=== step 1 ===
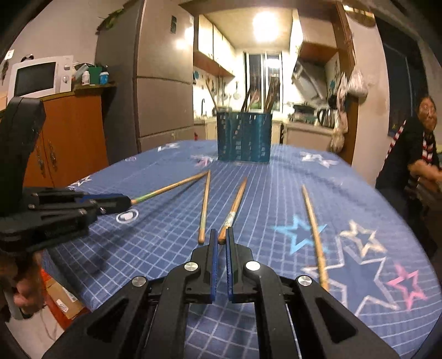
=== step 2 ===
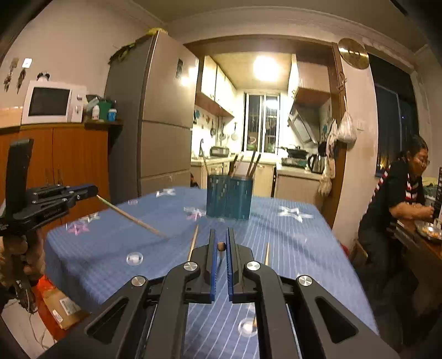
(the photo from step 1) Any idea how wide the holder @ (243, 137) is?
approx. 5.6 inches
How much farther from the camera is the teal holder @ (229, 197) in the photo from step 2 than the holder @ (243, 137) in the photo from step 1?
4.4 inches
